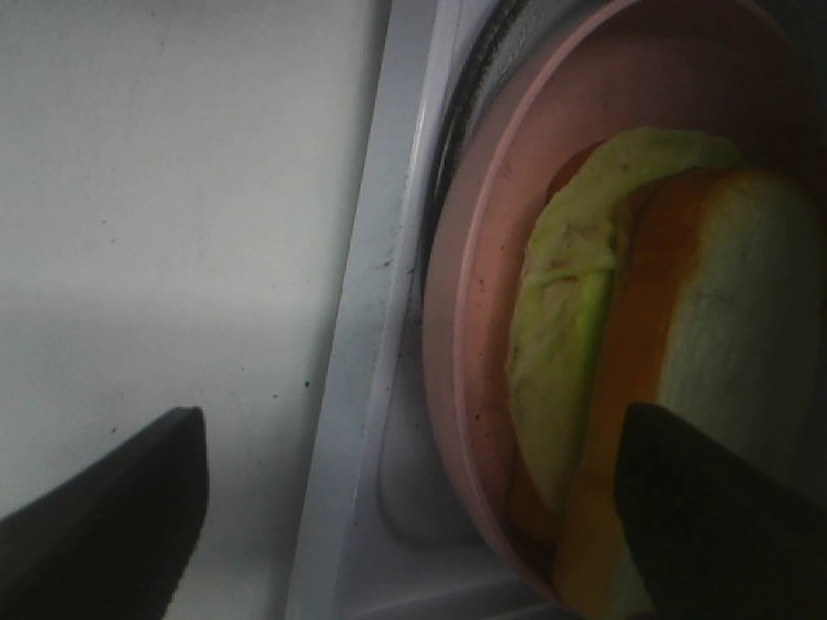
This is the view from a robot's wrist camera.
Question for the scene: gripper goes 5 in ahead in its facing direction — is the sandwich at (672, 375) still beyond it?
no

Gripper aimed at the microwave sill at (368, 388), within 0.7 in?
no

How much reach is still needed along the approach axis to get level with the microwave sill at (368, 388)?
2.8 in along the approach axis.

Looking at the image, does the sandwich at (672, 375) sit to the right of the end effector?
yes

